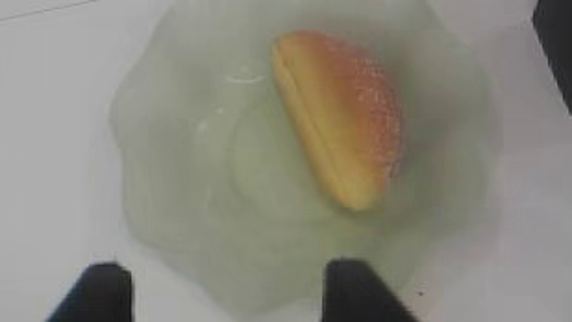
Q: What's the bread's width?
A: 62 millimetres.
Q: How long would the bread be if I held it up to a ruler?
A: 106 millimetres.
